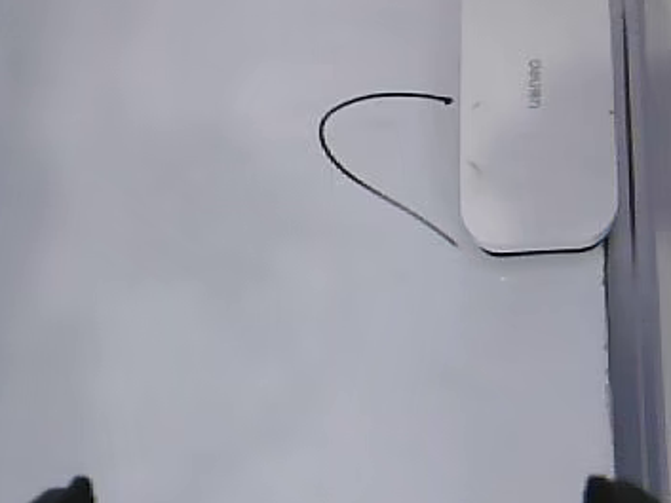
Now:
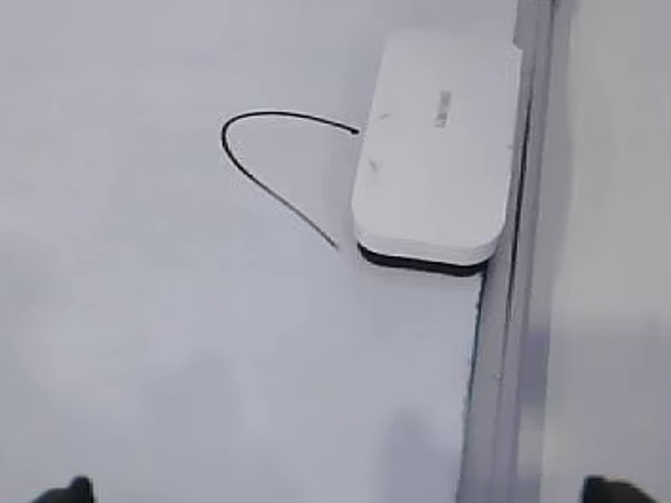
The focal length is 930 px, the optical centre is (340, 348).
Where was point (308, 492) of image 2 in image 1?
out of view
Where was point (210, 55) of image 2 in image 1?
[287, 42]
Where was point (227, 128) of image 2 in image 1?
[322, 126]
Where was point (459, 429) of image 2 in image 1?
[604, 420]
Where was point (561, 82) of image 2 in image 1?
out of view
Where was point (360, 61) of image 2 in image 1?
[437, 9]
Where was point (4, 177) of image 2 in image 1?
[138, 232]
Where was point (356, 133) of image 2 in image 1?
[450, 103]
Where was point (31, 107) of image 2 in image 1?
[138, 147]
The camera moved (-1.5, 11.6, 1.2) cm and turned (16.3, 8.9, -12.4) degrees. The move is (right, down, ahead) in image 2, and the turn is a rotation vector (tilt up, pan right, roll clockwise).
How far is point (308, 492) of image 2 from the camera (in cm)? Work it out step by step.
Match in image 1: out of view, so can't triangulate
Estimated depth ≈ 32.1 cm
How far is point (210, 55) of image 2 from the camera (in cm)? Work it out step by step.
Match in image 1: (287, 42)
Lens distortion: small
Without the rotation = (287, 42) rotated by (-16.3, -8.9, 12.4) degrees = (184, 294)
Disparity in y = 294 − 55 = 239 px
Pixels from centre = 294 − 348 = -54 px
Depth = (focal length × move down − pixels from centre × move ahead) / disparity = (930 × 11.6 − (-54) × 1.2) / 239 = (10788 − (-64.8)) / 239 = 10852.8 / 239 = 45.4 cm
